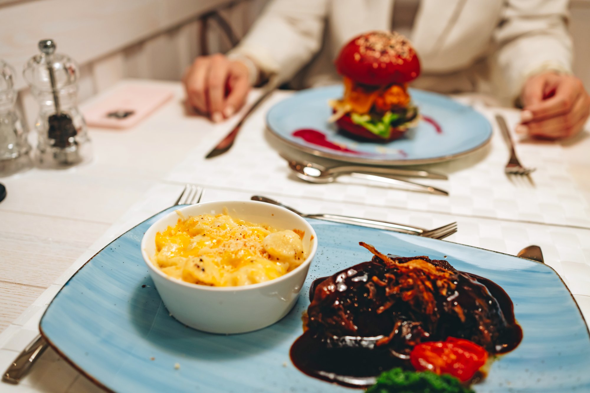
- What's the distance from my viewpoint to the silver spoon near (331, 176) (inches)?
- 24.6 in.
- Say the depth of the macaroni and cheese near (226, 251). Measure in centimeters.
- 40.7 cm.
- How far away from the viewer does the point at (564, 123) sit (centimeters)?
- 74.2 cm.
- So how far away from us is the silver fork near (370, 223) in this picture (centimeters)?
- 51.6 cm.
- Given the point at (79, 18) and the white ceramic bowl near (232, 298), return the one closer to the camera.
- The white ceramic bowl near (232, 298).
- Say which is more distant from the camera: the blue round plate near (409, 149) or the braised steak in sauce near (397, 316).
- The blue round plate.
